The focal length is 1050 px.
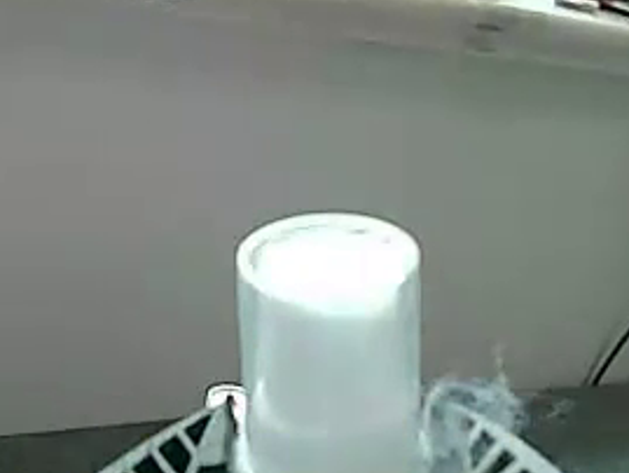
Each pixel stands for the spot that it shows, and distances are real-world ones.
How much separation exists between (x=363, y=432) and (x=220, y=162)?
0.417 m

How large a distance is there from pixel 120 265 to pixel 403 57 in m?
0.179

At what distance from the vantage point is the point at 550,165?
64.1cm

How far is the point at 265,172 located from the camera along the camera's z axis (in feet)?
1.774

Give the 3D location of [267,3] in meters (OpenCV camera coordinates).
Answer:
(-0.021, -0.101, 0.466)

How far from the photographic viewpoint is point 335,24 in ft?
1.610

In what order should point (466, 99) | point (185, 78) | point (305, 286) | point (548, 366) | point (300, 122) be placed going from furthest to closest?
1. point (548, 366)
2. point (466, 99)
3. point (300, 122)
4. point (185, 78)
5. point (305, 286)

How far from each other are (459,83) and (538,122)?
0.071 meters

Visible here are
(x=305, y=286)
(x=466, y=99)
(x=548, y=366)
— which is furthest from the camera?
(x=548, y=366)

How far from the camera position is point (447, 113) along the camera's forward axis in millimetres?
581

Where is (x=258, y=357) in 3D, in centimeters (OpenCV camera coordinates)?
(-0.6, 1.3, 11.7)

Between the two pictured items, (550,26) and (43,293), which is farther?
(550,26)

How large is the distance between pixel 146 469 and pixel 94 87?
1.220ft

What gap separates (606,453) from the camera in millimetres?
686

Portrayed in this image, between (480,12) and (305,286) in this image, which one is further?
(480,12)

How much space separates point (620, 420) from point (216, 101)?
1.305 ft

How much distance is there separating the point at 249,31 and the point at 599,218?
301mm

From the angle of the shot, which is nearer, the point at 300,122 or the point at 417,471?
the point at 417,471

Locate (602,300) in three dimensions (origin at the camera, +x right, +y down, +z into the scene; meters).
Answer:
(0.198, 0.045, 0.733)

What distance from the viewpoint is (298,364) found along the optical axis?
114 mm

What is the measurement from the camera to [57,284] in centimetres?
51.3

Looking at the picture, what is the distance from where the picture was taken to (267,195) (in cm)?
54.9

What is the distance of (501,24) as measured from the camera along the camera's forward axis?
539 mm
